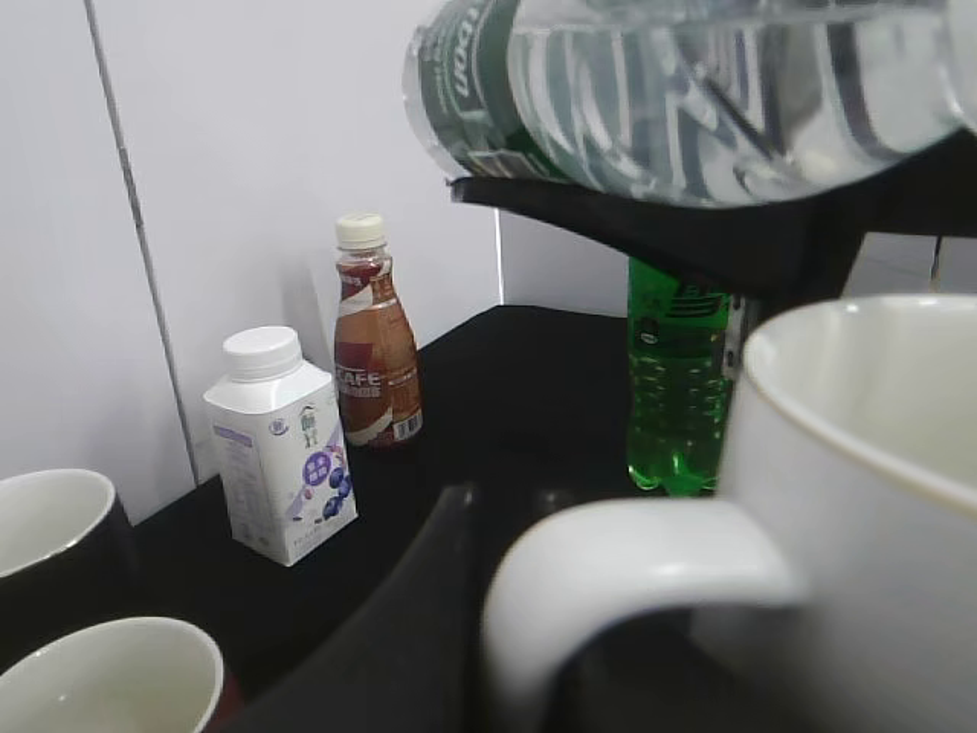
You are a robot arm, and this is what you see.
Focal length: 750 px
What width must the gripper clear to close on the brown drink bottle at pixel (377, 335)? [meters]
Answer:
I'd estimate 0.05 meters.
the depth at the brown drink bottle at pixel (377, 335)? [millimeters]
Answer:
Looks like 509 millimeters.
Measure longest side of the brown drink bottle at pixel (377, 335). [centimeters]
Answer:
16 centimeters end to end.
